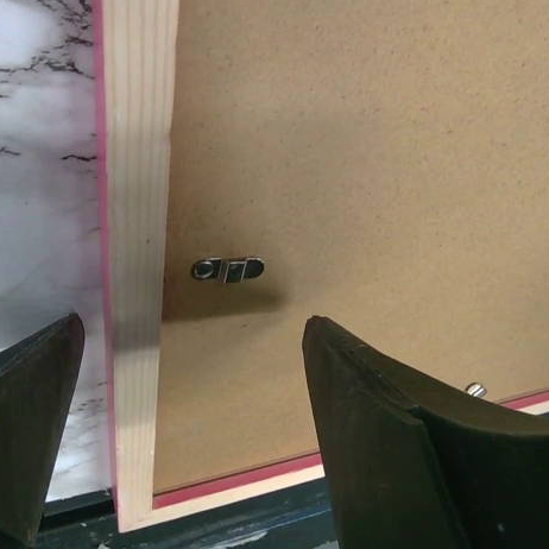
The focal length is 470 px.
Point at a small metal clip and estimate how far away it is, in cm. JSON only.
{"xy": [233, 270], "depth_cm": 14.9}
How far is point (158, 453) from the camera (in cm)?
19.1
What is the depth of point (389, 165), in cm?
14.6
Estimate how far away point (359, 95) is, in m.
0.129
